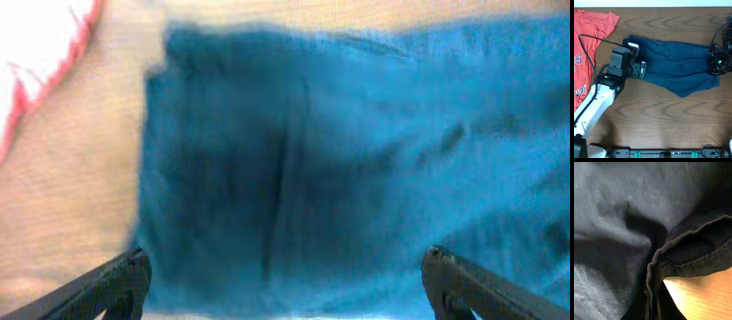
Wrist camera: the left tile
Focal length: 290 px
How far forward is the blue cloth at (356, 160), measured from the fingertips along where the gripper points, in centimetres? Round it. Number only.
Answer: 15
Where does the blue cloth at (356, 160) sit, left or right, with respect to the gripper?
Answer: right
